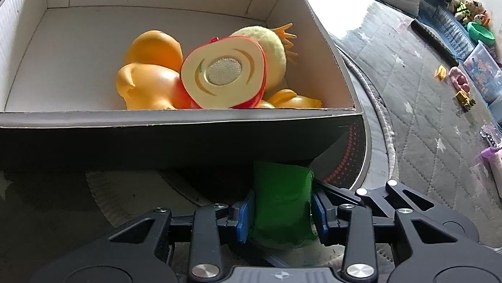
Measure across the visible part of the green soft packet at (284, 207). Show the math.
Real size ≈ 4.8 cm
Edges: (281, 249), (288, 165)
Apparent size = √((288 − 281)² + (249 − 165)²) = 84 px
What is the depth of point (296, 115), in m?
0.147
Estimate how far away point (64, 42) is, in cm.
16.7
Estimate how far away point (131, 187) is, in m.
0.148
